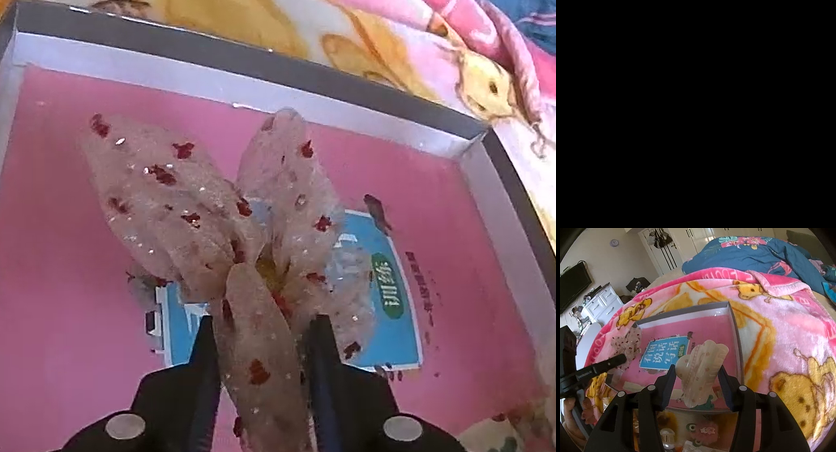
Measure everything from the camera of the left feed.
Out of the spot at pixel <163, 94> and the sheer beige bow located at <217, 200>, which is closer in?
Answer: Closer: the sheer beige bow located at <217, 200>
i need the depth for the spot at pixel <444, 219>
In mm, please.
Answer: The depth is 293 millimeters.
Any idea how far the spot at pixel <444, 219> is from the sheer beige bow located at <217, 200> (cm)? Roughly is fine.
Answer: Somewhere around 20 centimeters.
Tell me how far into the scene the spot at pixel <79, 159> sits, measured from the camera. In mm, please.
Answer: 199 millimeters or so.
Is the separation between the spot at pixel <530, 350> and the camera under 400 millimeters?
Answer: yes
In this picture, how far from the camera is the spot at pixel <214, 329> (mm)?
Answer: Roughly 118 millimeters from the viewpoint.
